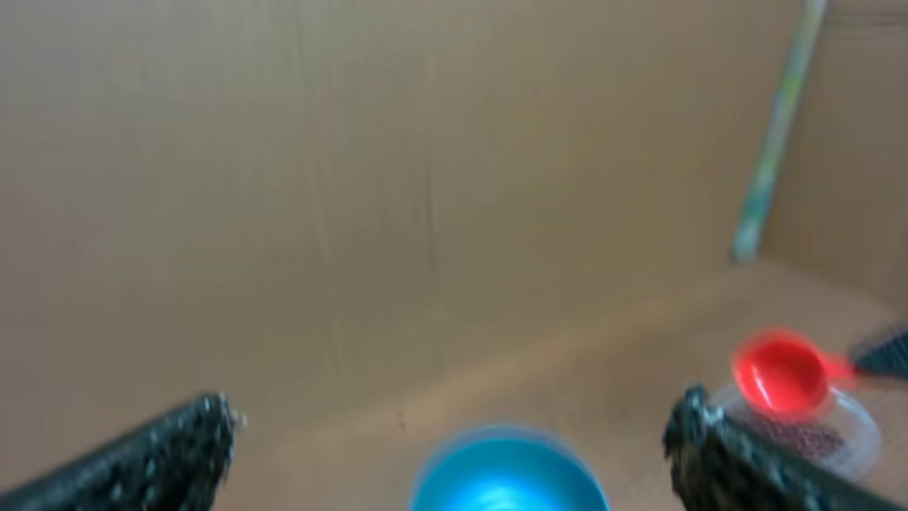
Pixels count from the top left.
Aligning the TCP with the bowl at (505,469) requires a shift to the right.
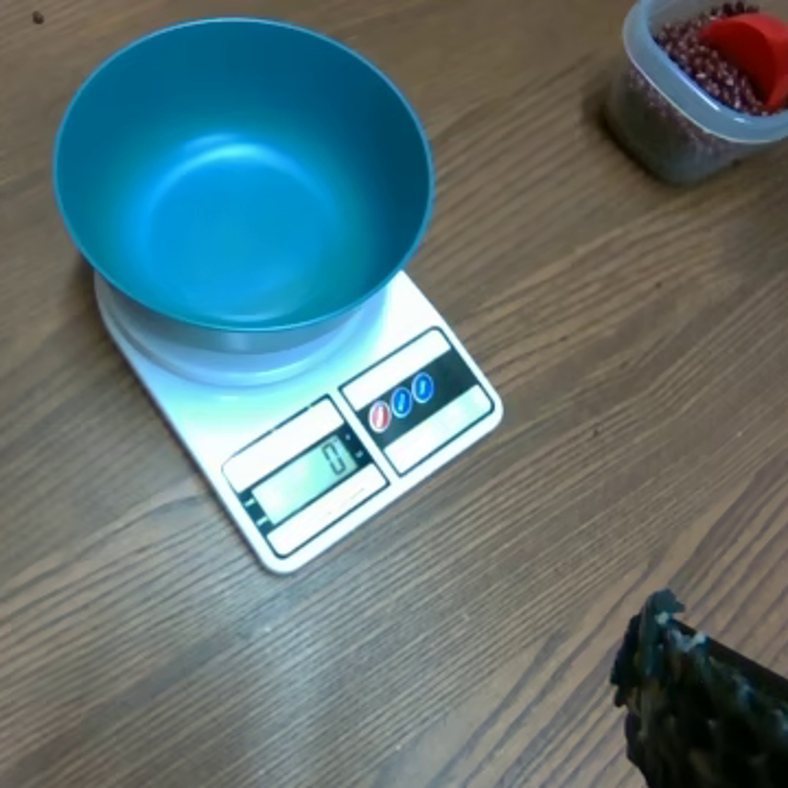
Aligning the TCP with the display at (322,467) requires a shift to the right.
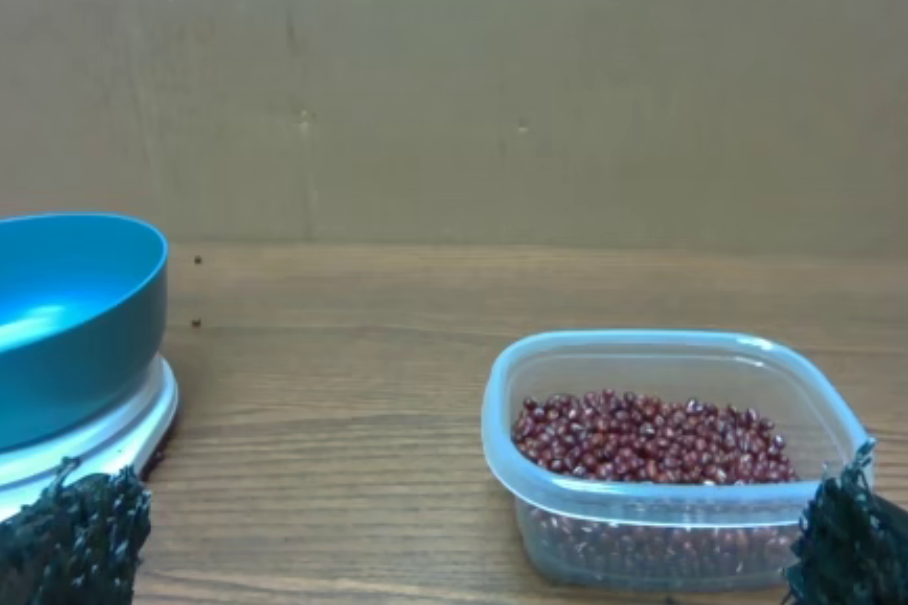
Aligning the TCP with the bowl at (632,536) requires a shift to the right.
